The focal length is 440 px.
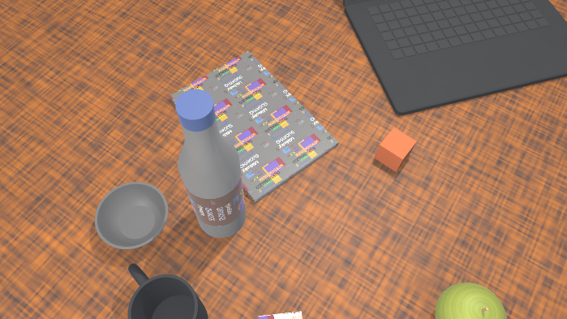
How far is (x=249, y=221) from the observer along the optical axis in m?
0.549

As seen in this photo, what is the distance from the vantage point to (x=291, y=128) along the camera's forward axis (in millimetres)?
607

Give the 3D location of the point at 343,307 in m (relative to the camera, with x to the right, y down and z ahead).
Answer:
(0.068, 0.167, 0.502)

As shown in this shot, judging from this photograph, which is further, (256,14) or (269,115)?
(256,14)

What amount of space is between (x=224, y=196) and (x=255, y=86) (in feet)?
0.808

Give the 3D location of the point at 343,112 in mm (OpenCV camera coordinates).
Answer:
(85, -67, 633)

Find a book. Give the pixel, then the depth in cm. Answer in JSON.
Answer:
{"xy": [262, 124], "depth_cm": 60.9}

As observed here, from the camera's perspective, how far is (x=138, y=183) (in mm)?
538

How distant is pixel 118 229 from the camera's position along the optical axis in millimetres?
534

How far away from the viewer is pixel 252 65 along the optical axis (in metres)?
0.660

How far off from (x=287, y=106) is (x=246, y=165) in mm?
108

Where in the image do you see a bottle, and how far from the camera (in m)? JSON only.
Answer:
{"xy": [209, 167], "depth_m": 0.400}

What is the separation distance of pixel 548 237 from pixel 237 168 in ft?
1.306

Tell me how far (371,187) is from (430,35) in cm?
27.8

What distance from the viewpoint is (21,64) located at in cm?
66.1

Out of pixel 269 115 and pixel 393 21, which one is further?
pixel 393 21

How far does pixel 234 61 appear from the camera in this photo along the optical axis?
663 mm

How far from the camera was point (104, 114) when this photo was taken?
2.036 ft

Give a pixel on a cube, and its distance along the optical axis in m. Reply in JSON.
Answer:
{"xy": [395, 149], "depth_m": 0.565}

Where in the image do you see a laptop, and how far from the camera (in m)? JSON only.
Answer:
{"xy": [457, 30], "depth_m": 0.699}
